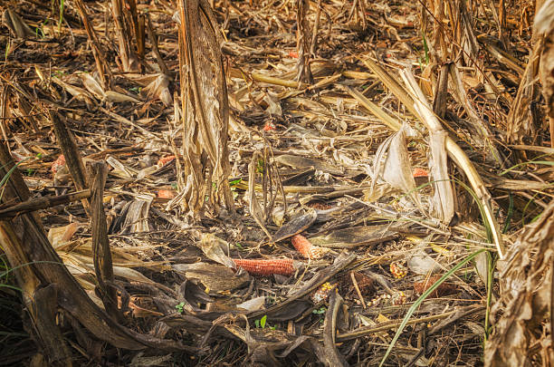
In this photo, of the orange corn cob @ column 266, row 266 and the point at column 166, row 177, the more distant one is the point at column 166, row 177.
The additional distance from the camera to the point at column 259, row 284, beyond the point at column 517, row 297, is 0.5 m.
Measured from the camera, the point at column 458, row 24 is 1.8 m away.
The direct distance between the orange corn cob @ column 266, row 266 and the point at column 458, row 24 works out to 0.9 m.
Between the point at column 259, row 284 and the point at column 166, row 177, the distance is 0.6 m.
